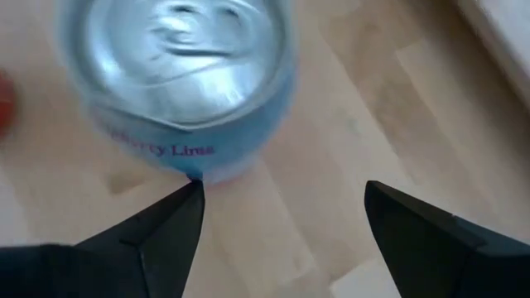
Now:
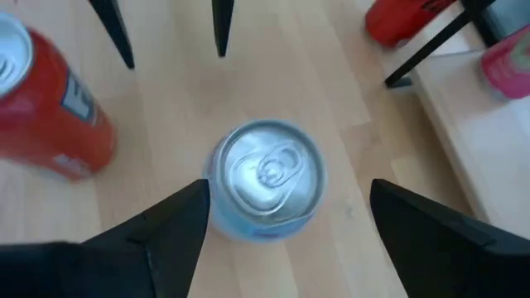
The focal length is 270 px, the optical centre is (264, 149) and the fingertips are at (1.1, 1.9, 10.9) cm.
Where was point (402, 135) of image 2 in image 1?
[405, 17]
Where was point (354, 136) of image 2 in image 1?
[339, 29]
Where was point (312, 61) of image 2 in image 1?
out of view
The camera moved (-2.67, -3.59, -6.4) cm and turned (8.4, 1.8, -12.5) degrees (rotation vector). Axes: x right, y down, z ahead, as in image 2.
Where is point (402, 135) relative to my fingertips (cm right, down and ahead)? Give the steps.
Same point in image 1: (405, 17)
Lens distortion: small
With the camera's turn undone = (405, 17) rotated by (-8.4, -1.8, 12.5) degrees = (407, 94)
Shift in y = 94 - 135 = -41 px
Pixels from centre = 94 - 149 = -55 px
Depth = (focal length * move down - pixels from centre * move ahead) / shift = (270 * (-3.59) - (-55) * (-6.4)) / (-41) = (-969.3 - 352) / (-41) = -1321.3 / (-41) = 32.2 cm
Right of the camera = (x - centre x) * depth / focal length = (402 - 264) * 32.2 / 270 = 16.5 cm
Down from the camera = (y - centre y) * depth / focal length = (135 - 149) * 32.2 / 270 = -1.7 cm
Offset = (right, down, depth) - fingertips = (16.5, -1.7, 32.2) - (1.1, 1.9, 10.9) = (15.4, -3.6, 21.3) cm
Is that point where the fingertips would close? no
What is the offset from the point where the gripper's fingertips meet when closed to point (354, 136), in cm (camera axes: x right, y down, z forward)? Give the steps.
Same point in image 1: (339, 29)
Lens distortion: small
With the camera's turn undone = (339, 29) rotated by (-8.4, -1.8, 12.5) degrees = (345, 91)
Shift in y = 91 - 136 = -45 px
Pixels from centre = 91 - 149 = -58 px
Depth = (focal length * move down - pixels from centre * move ahead) / shift = (270 * (-3.59) - (-58) * (-6.4)) / (-45) = (-969.3 - 371.2) / (-45) = -1340.5 / (-45) = 29.8 cm
Right of the camera = (x - centre x) * depth / focal length = (354 - 264) * 29.8 / 270 = 9.9 cm
Down from the camera = (y - centre y) * depth / focal length = (136 - 149) * 29.8 / 270 = -1.4 cm
Offset = (right, down, depth) - fingertips = (9.9, -1.4, 29.8) - (1.1, 1.9, 10.9) = (8.8, -3.3, 18.9) cm
Is that point where the fingertips would close? no
